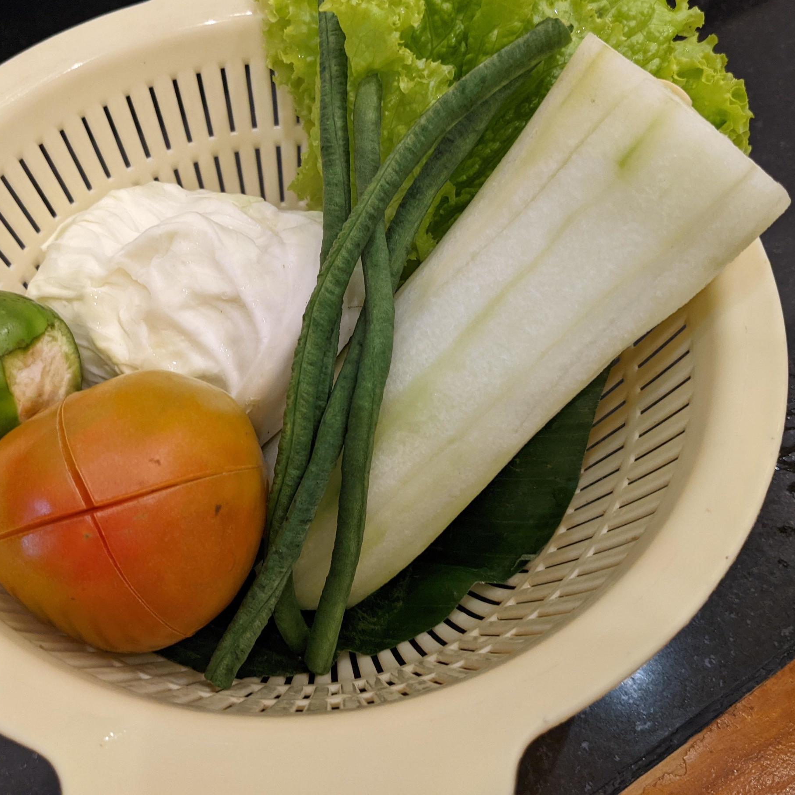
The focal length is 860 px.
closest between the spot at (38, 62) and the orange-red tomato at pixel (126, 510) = The orange-red tomato at pixel (126, 510).
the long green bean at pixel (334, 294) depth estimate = 8 in.
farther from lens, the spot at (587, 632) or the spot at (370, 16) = The spot at (370, 16).
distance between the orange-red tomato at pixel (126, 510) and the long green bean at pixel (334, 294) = 3 in.
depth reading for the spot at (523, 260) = 8 in.
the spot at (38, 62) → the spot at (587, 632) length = 8 in.
